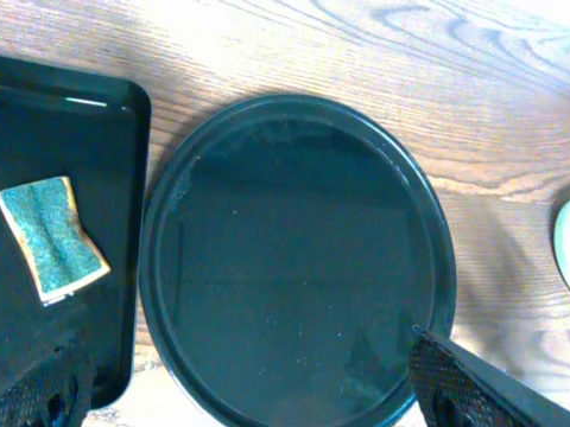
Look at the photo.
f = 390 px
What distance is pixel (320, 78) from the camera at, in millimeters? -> 473 mm or so.
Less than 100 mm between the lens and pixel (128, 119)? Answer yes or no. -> no
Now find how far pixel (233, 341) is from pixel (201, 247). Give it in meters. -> Roughly 0.093 m in a straight line.
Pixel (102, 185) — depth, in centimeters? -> The camera is 33.7 cm from pixel (102, 185).
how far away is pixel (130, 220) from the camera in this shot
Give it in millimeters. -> Roughly 341 mm.
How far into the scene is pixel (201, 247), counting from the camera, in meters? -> 0.365 m, roughly.
